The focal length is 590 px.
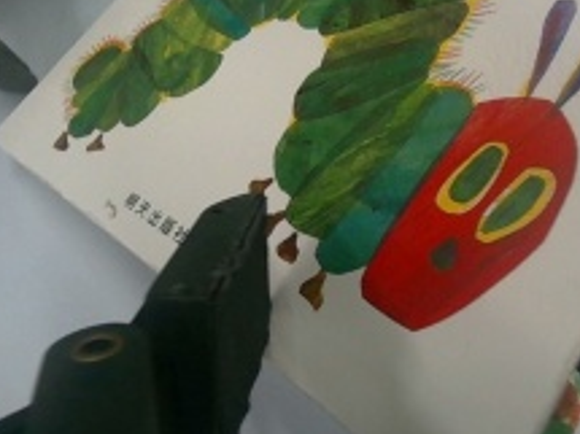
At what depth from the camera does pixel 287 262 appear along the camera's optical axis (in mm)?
109

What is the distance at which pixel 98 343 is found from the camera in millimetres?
73

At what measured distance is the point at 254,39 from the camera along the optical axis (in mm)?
163

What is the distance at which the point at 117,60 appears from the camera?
7.40 inches

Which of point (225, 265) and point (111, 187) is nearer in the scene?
point (225, 265)

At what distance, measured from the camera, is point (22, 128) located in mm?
196

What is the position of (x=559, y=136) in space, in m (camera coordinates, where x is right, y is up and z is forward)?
(0.041, 0.012, 0.085)

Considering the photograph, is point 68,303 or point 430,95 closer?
point 430,95

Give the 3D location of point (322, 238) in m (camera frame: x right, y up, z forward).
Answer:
(0.006, -0.004, 0.107)

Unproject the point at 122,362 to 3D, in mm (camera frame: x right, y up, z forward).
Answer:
(-18, -16, 69)

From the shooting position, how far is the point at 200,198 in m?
0.144

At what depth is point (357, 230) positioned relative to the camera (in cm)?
10.1

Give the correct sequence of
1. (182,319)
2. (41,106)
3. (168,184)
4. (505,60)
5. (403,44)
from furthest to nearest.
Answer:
(41,106) → (168,184) → (403,44) → (505,60) → (182,319)

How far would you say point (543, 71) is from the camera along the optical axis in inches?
3.59

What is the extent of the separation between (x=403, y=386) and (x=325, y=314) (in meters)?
0.018

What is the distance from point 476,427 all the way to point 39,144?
15.9 centimetres

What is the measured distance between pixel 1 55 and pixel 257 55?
0.088 meters

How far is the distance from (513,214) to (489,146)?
0.042ft

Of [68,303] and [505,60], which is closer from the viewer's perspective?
[505,60]

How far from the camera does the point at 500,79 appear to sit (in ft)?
0.319

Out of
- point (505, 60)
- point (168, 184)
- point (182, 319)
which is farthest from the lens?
point (168, 184)
